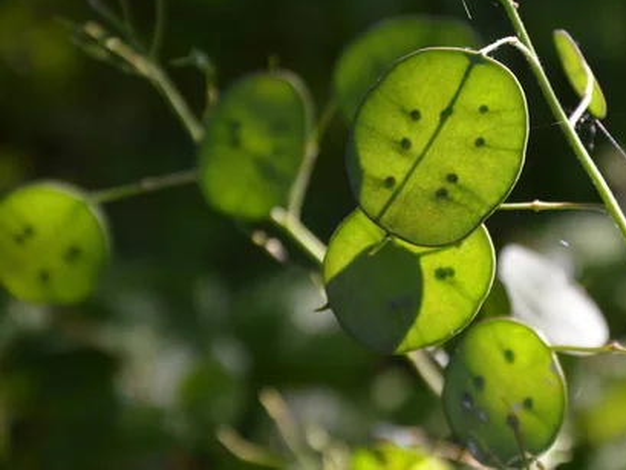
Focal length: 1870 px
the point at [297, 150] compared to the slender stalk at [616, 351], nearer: The slender stalk at [616, 351]
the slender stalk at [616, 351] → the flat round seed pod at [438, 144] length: 0.068 m
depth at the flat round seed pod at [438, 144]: 0.374 m
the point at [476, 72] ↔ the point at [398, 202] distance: 0.031 m
